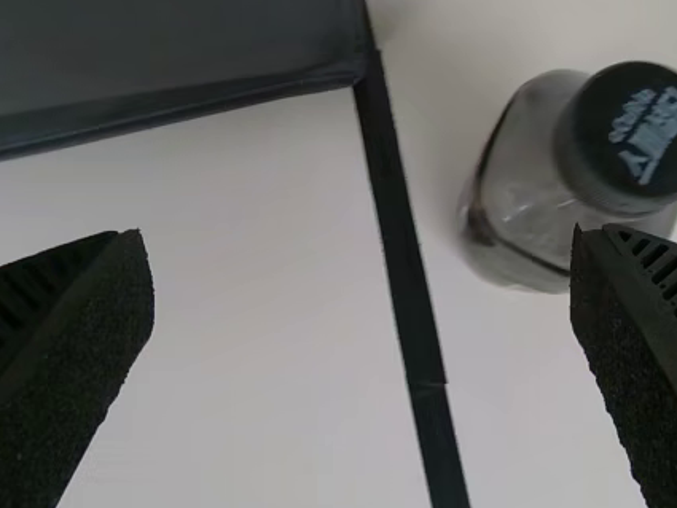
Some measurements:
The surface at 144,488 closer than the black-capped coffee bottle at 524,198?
nope
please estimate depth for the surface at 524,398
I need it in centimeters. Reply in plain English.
Measured from the camera, the surface at 524,398 is 30.5 centimeters away.
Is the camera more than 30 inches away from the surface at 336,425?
nope
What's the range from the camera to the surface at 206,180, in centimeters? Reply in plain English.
The surface at 206,180 appears at a camera distance of 33.0 centimeters.
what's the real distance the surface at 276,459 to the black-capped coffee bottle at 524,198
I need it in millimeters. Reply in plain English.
Taking depth into account, the surface at 276,459 and the black-capped coffee bottle at 524,198 are 189 millimeters apart.
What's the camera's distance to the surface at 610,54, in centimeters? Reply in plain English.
The distance between the lens and the surface at 610,54 is 32.4 centimeters.
